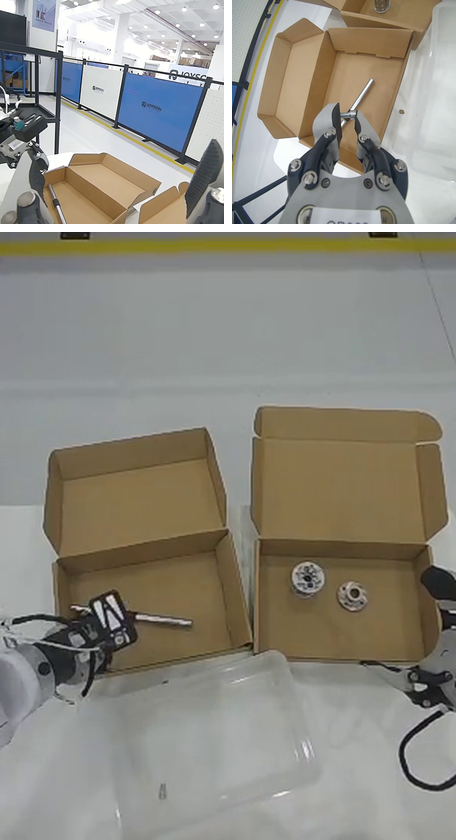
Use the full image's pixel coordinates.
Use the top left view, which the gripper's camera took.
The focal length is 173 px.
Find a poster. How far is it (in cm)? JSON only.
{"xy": [43, 10], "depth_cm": 252.8}
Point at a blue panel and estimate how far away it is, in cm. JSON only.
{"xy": [152, 106], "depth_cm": 234.5}
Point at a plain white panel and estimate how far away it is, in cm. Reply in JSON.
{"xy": [98, 88], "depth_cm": 310.9}
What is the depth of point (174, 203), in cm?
52.8
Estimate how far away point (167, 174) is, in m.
1.822
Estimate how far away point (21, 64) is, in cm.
331.9
